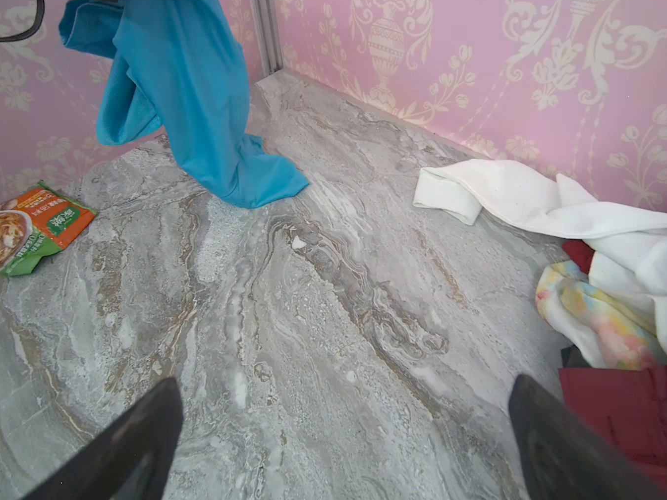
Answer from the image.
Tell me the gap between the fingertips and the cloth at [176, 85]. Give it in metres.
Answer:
0.384
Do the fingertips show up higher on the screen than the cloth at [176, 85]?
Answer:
no
